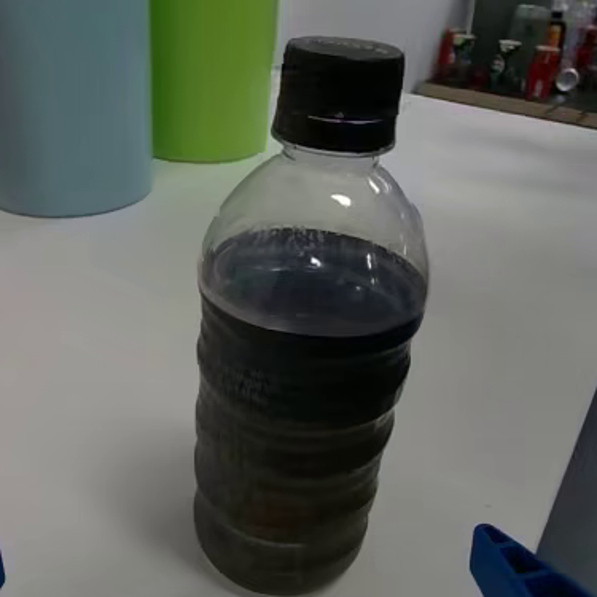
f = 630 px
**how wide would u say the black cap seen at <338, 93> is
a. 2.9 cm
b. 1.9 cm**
a

